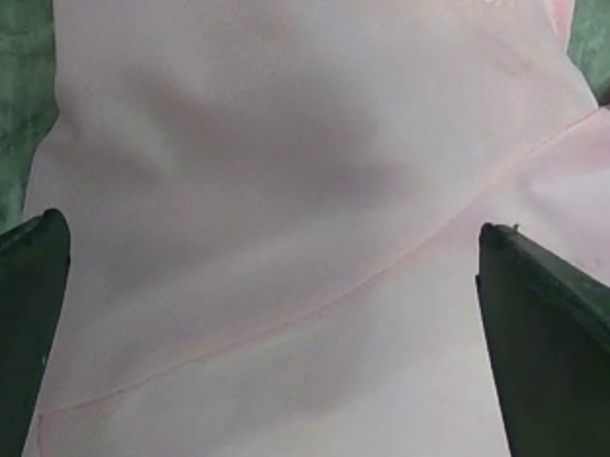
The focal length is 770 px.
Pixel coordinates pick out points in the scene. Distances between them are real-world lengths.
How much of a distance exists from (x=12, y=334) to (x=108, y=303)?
0.169 ft

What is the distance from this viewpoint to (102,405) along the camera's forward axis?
182 mm

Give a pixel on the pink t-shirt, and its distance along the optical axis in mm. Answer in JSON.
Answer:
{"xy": [323, 415], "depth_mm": 221}

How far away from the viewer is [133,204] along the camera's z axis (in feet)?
0.570

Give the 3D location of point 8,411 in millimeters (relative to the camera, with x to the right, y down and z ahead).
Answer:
(-47, 29, 125)

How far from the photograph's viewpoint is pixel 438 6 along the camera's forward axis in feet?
0.680

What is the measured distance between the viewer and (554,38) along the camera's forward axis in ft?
0.767

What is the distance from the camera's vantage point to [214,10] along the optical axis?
0.565ft

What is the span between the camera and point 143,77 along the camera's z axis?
0.167m

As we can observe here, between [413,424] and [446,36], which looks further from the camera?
[413,424]

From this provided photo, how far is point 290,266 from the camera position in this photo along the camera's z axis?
0.202 metres

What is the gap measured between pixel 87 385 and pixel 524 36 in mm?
157

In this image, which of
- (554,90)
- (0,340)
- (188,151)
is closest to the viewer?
(0,340)

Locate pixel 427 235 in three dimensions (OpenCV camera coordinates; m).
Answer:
(0.036, 0.002, 0.226)

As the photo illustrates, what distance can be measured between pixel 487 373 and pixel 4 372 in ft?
0.563

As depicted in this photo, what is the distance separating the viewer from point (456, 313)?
0.240 m

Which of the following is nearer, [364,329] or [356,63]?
[356,63]

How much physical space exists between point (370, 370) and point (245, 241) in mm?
61
